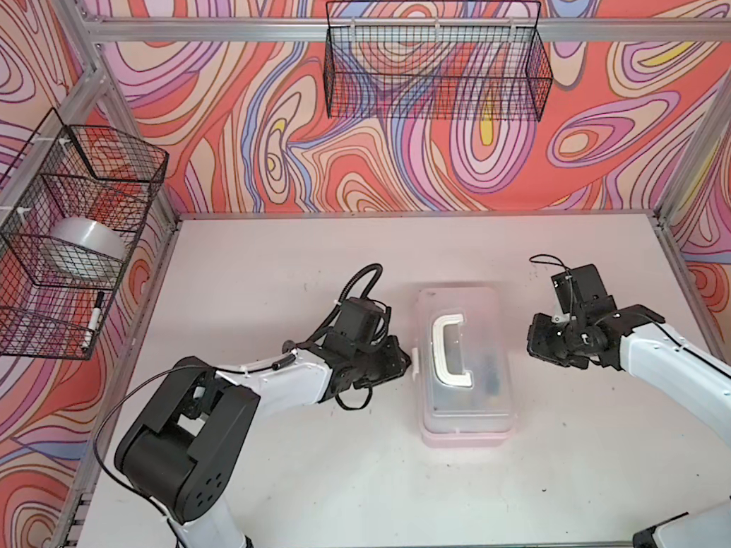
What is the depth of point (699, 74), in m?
1.017
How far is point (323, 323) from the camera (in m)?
0.779
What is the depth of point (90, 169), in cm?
89.9
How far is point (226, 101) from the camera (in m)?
1.054
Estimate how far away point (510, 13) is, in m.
0.936
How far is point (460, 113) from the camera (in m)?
1.090
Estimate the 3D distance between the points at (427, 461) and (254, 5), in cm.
84.5
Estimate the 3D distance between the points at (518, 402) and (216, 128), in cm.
82.4
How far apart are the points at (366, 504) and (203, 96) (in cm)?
82.7
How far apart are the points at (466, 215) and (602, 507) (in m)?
0.697
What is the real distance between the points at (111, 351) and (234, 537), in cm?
55.6
